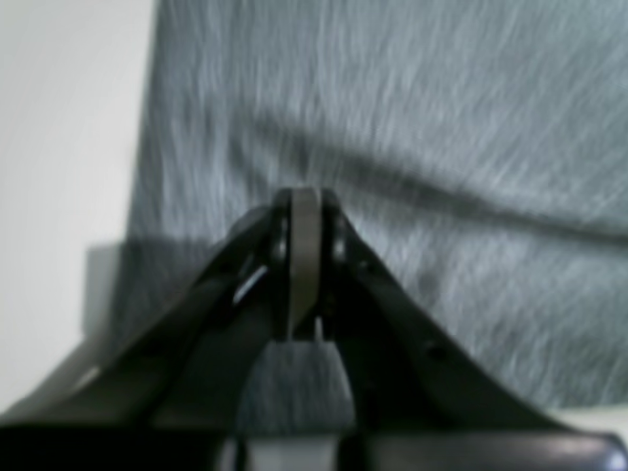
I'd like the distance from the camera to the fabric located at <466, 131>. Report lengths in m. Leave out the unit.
0.163
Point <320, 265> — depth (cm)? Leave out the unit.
9.8
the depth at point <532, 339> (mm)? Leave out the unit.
140
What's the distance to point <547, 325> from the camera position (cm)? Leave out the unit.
14.2
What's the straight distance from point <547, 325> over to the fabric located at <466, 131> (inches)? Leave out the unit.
3.5
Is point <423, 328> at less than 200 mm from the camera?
Yes
